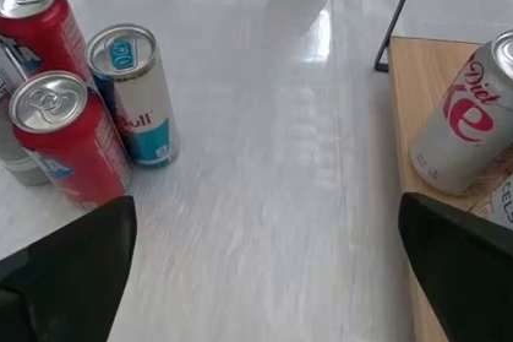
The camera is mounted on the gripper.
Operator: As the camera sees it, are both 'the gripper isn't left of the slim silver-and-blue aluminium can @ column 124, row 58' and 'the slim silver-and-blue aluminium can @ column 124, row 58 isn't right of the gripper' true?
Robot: yes
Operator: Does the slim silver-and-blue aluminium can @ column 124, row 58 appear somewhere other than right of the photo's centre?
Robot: yes
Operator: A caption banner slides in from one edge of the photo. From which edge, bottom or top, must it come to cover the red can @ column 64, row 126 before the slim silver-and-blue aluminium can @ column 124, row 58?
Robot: bottom
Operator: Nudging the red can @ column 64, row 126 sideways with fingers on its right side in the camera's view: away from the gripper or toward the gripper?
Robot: away from the gripper
